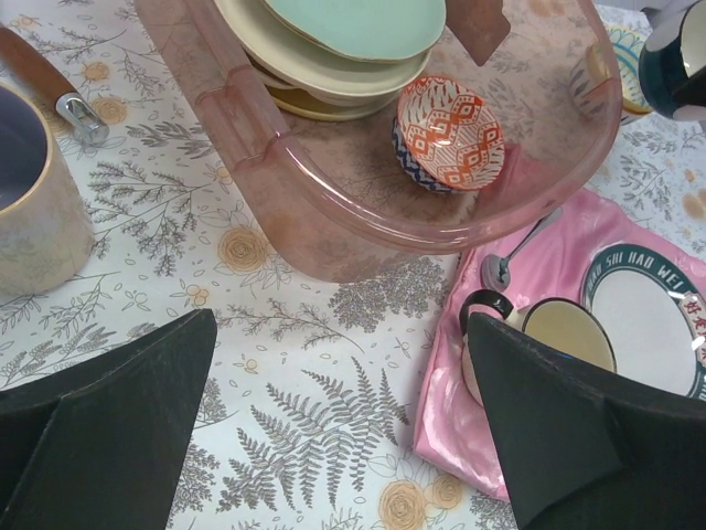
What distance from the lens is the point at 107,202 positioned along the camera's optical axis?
0.329m

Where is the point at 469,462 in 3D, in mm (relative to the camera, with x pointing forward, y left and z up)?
(332, -97, -149)

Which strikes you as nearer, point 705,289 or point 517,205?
point 517,205

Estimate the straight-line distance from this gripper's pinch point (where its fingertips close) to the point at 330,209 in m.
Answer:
0.081

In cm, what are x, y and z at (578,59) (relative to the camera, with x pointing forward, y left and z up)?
(35.5, -19.5, 17.4)

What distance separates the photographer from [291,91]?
385mm

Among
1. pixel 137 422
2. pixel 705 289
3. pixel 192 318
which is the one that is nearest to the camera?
pixel 137 422

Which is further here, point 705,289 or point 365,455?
point 705,289

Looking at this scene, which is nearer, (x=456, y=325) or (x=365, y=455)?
(x=365, y=455)

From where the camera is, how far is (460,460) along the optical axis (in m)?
0.328

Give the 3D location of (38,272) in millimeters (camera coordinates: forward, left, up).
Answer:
(264, 189, -2)

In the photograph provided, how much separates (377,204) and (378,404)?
18.1 cm

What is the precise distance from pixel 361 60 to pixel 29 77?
0.254 meters

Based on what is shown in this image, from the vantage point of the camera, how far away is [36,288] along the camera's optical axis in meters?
0.284

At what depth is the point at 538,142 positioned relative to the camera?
0.510 metres

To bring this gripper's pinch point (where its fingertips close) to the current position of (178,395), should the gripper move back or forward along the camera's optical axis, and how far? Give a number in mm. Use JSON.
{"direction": "back", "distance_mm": 31}

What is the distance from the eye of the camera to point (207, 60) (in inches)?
9.12

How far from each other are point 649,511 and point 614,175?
0.592 meters

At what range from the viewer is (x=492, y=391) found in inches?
4.99

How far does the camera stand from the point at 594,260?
45.0 centimetres

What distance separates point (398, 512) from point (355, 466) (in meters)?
0.048

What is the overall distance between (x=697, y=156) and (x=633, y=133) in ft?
0.411

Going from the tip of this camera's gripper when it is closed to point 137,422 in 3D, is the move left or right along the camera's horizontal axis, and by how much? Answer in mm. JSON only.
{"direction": "left", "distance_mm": 45}

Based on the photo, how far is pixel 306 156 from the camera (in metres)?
0.214

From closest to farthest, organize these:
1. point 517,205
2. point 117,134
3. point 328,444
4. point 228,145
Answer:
point 228,145 < point 517,205 < point 328,444 < point 117,134

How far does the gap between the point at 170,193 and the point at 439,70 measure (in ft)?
1.078

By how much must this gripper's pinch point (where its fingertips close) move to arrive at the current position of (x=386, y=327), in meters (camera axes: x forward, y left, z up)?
(0.223, -0.038, -0.032)
